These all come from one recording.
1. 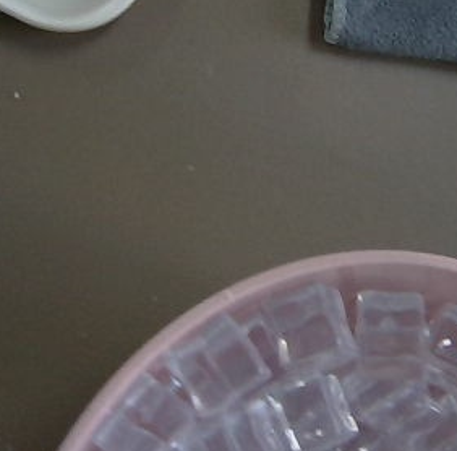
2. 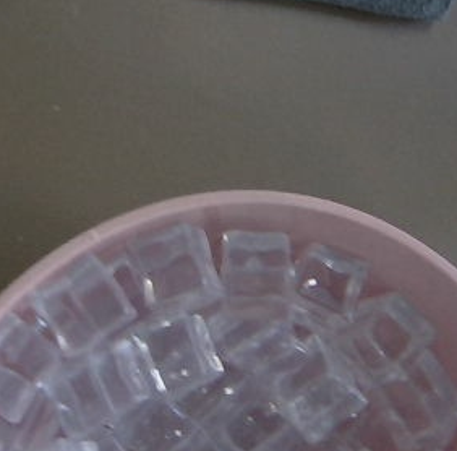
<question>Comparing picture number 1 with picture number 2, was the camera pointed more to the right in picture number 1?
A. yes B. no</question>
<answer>B</answer>
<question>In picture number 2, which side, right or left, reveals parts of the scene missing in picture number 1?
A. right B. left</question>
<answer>A</answer>
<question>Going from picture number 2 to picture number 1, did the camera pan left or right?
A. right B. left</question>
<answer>B</answer>
